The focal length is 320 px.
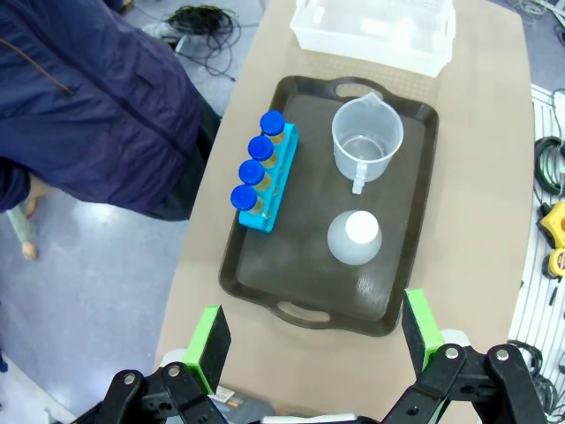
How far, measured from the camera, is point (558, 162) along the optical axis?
22.30 inches

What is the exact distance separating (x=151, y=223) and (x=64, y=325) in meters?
0.931

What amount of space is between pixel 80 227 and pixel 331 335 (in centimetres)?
175.3

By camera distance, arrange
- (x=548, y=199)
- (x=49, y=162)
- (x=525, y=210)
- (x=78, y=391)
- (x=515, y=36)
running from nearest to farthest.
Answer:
(x=49, y=162) → (x=525, y=210) → (x=515, y=36) → (x=548, y=199) → (x=78, y=391)

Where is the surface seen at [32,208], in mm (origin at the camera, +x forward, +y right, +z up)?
(1740, -1761, 65)

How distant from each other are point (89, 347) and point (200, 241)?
1579mm

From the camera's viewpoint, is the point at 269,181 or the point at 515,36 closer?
the point at 269,181

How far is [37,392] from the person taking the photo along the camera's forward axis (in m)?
1.549

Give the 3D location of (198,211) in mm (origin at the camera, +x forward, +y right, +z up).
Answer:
(548, -152, 10)

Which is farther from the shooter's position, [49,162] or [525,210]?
[525,210]

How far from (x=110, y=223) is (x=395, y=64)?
5.386 feet

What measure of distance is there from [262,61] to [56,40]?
0.384 metres

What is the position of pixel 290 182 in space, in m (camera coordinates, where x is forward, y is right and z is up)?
(0.526, 0.009, 0.057)

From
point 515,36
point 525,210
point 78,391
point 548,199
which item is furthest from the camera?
point 78,391

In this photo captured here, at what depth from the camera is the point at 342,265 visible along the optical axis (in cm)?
49.5

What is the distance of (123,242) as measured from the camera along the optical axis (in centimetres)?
158.6

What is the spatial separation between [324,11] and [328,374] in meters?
0.698

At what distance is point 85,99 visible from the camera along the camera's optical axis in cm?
38.8

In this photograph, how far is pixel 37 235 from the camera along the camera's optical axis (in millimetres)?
1716

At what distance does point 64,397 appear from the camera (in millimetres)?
1509

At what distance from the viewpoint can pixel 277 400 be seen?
0.478 metres

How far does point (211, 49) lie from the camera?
1658 millimetres

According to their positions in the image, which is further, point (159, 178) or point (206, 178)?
point (159, 178)
